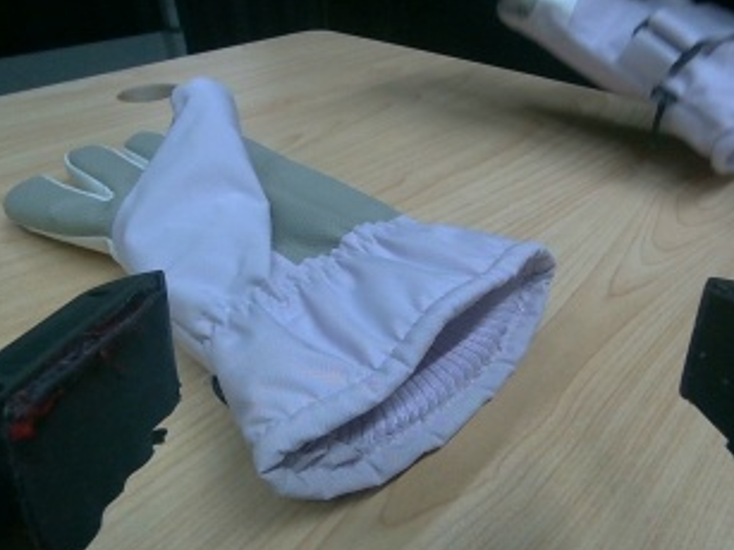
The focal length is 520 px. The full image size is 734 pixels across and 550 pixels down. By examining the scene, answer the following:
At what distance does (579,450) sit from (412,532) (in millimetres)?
54

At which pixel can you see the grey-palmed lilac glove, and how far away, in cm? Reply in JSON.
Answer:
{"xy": [292, 285], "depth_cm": 16.1}

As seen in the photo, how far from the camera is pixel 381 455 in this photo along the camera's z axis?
0.139m

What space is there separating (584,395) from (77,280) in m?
0.201

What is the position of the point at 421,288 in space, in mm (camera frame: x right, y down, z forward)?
(16, 4, 154)

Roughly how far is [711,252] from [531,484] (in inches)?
5.99

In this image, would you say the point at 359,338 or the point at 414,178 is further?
the point at 414,178

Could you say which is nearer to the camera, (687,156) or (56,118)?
(687,156)

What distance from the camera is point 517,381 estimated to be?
16.8 centimetres

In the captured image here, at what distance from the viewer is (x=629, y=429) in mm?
151

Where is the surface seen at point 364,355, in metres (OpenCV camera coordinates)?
(-0.001, 0.022, 0.140)

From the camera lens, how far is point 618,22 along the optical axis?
27.6 centimetres

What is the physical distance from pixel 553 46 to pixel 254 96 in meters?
0.227

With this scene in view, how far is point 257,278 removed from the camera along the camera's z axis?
0.538 ft

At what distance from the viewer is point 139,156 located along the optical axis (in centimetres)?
26.5

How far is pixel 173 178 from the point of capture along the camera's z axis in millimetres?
199

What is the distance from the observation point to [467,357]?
16.4 cm

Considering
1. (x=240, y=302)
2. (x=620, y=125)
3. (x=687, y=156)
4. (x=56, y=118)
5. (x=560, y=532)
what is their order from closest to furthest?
(x=560, y=532)
(x=240, y=302)
(x=687, y=156)
(x=620, y=125)
(x=56, y=118)
